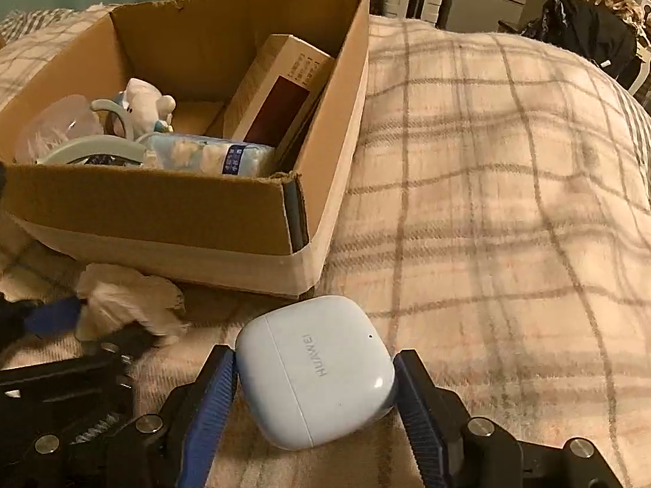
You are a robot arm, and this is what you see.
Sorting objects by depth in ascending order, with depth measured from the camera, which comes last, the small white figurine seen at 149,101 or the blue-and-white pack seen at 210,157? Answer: the small white figurine
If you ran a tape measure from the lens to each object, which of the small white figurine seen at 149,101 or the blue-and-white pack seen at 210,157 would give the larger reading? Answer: the small white figurine
